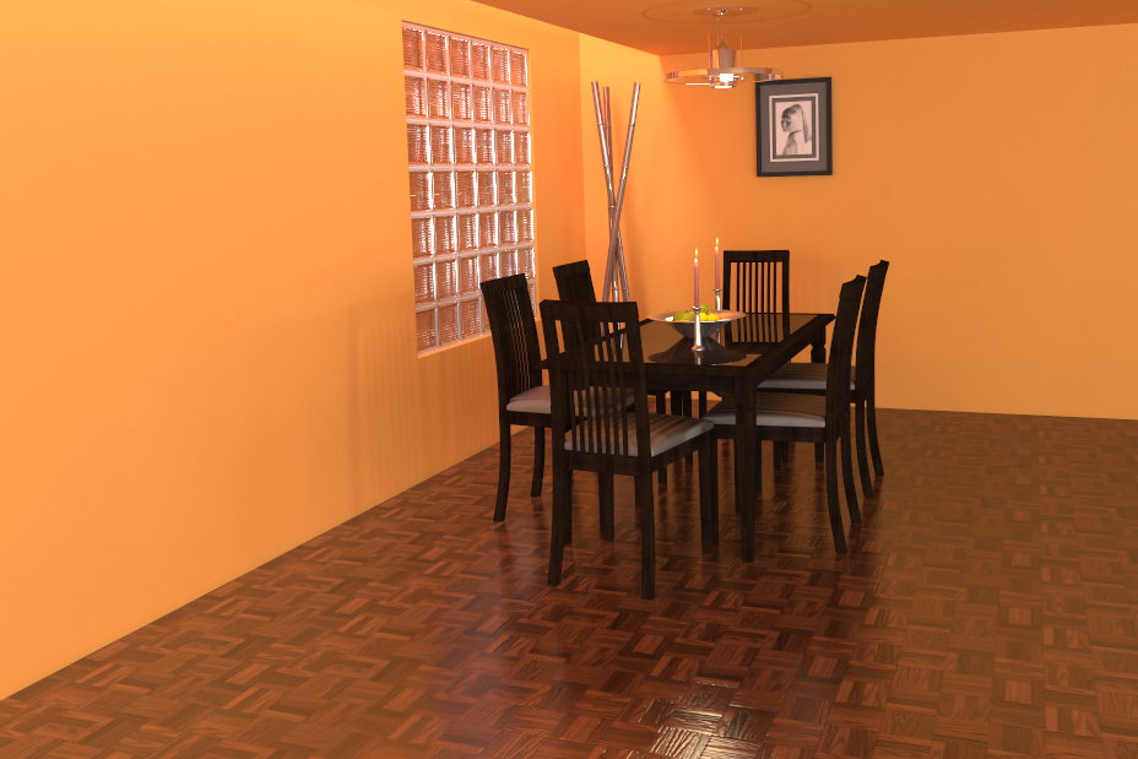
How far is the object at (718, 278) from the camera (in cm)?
396.3
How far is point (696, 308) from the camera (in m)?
3.406
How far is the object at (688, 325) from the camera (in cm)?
371.3
